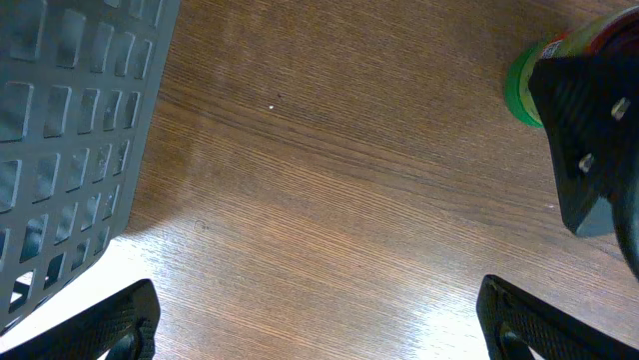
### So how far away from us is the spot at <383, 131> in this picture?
Maybe 26.9 cm.

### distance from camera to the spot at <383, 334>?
30.2 cm.

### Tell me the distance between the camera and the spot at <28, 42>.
It's 13.4 cm away.

